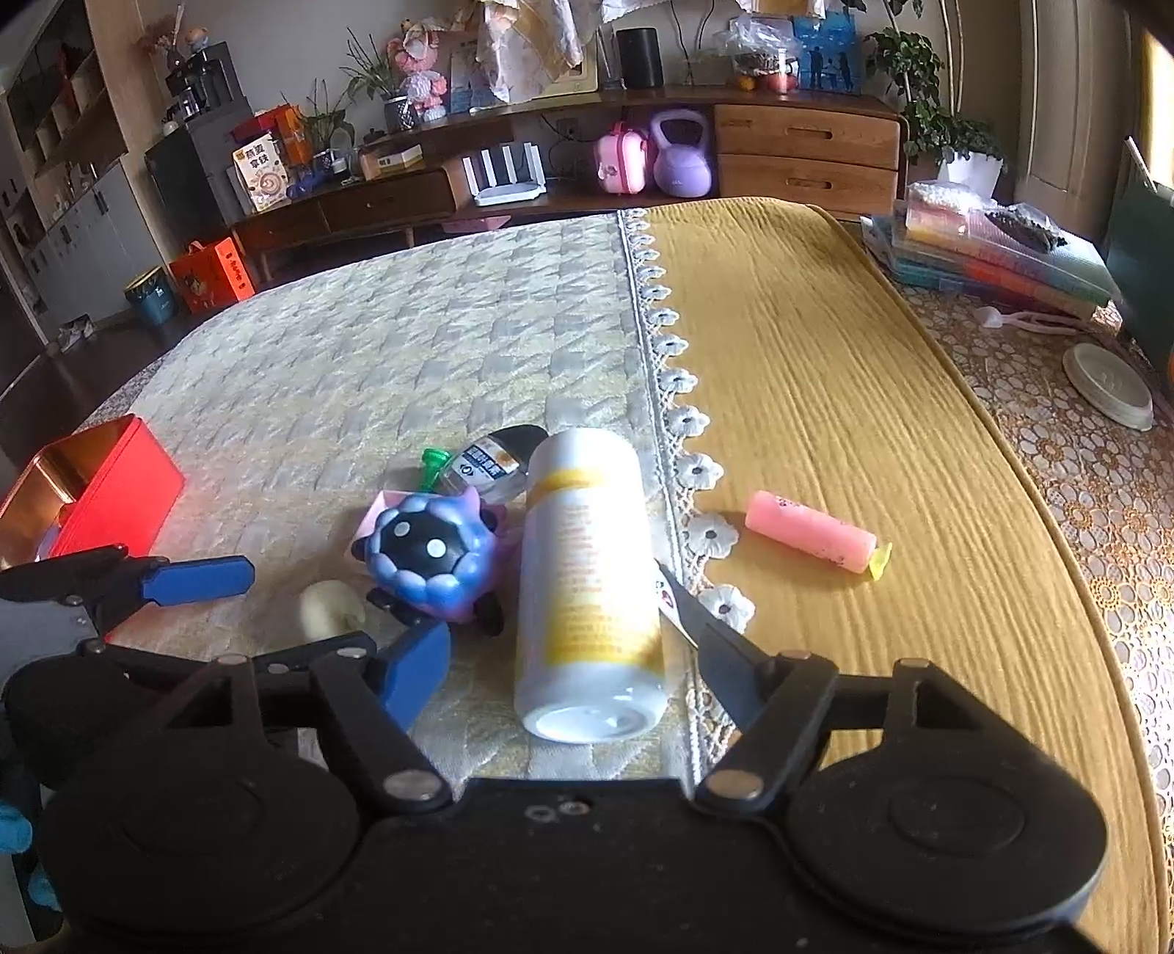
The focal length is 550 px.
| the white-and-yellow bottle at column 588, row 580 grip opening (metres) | 0.04 |
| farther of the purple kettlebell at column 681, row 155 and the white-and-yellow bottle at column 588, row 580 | purple kettlebell |
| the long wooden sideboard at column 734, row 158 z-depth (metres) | 1.21 |
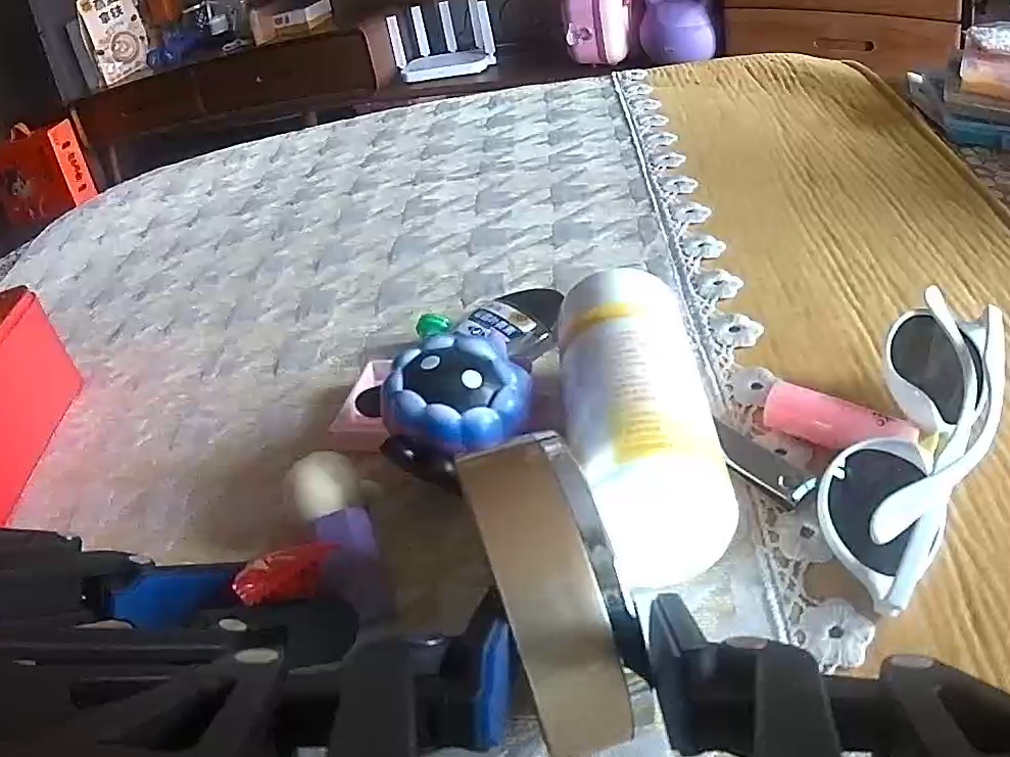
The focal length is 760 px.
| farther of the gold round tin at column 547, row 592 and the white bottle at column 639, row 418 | white bottle |
